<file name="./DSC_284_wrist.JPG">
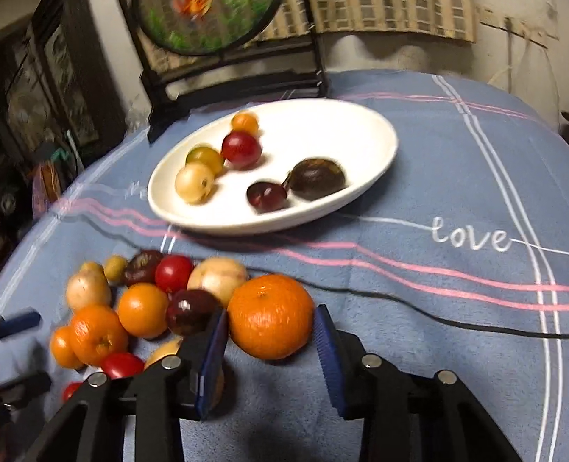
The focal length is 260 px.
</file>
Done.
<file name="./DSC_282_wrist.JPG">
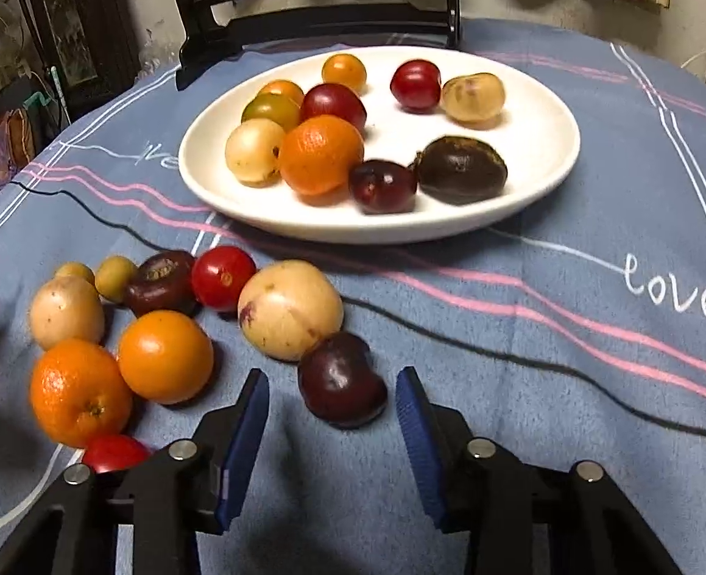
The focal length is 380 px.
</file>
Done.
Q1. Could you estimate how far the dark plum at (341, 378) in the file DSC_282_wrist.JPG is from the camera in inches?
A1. 4.7 inches

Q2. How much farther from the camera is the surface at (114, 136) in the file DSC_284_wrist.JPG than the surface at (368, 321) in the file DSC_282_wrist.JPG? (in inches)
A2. 43.2 inches

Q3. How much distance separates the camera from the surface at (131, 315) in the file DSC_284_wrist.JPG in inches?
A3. 5.5 inches

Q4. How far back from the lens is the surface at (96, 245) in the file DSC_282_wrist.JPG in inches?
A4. 8.2 inches

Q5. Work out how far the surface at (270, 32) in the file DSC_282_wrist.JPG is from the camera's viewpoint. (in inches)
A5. 15.4 inches

